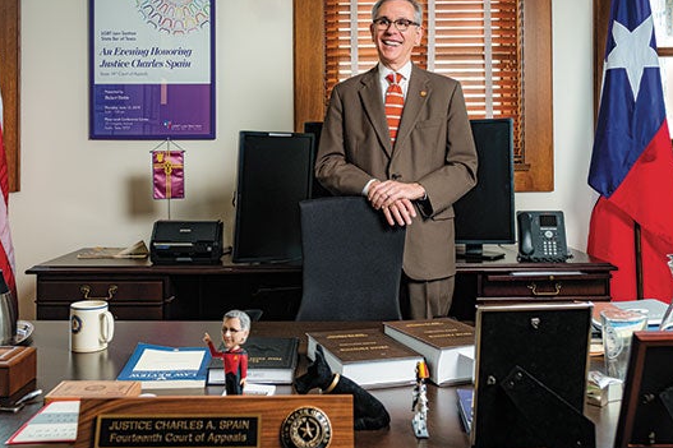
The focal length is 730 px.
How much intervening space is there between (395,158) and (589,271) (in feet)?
3.14

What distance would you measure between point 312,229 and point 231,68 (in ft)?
4.66

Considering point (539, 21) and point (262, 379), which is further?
point (539, 21)

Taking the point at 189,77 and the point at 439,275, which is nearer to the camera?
the point at 439,275

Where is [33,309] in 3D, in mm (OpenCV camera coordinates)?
(-1443, 408, 3502)

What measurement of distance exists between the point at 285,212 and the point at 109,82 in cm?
111

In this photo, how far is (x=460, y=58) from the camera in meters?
3.41

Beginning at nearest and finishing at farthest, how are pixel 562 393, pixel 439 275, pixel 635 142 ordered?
pixel 562 393, pixel 439 275, pixel 635 142

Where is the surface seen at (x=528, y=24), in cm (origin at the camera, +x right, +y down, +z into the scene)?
(89, -92, 339)

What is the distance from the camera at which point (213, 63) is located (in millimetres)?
3401

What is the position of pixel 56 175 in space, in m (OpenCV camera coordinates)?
(-1.31, -0.23, 3.44)

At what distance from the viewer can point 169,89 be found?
341 centimetres

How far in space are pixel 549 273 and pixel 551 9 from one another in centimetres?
130

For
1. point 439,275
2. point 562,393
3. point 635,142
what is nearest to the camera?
point 562,393

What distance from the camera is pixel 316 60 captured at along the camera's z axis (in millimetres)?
3375

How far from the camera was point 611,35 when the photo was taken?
3229 millimetres

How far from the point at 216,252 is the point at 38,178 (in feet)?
3.51

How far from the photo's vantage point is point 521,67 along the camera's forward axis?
11.2 feet

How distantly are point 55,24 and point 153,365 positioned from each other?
259cm

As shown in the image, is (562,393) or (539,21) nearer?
(562,393)

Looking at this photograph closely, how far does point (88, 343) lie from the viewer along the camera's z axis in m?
1.43

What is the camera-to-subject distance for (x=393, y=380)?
1212 millimetres

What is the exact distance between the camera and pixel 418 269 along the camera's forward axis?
8.36 feet
